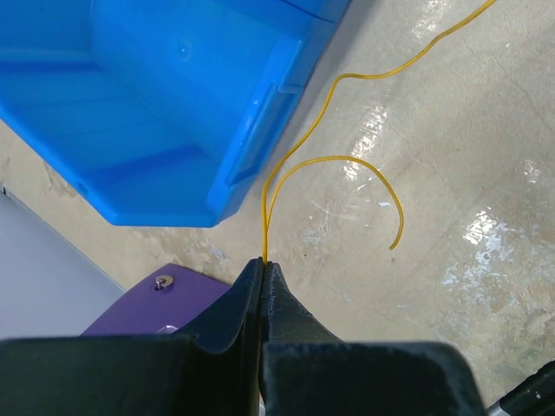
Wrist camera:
I'd like the distance from the camera to pixel (1, 168). (Unit: centimeters)
Answer:
Approx. 49.9 cm
What's the straight distance from pixel (346, 133) over to pixel (336, 234)? (Unit: centimeters)
Answer:
Approx. 7.8 cm
Tell me whether pixel (295, 158) is closer to the camera than pixel (336, 67).
Answer:
Nope
